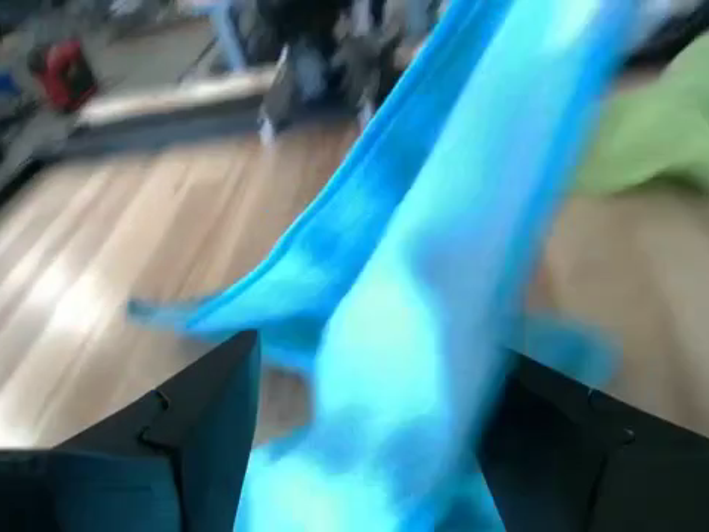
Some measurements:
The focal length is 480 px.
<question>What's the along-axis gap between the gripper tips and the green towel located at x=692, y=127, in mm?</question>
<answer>226</answer>
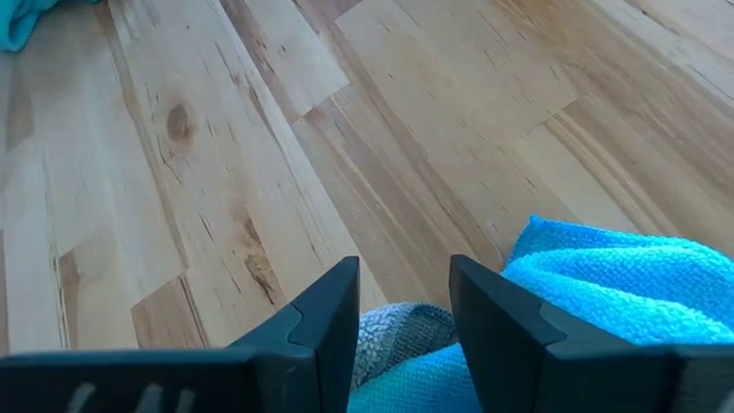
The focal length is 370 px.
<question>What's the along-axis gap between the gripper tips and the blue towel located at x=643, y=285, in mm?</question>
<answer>8</answer>
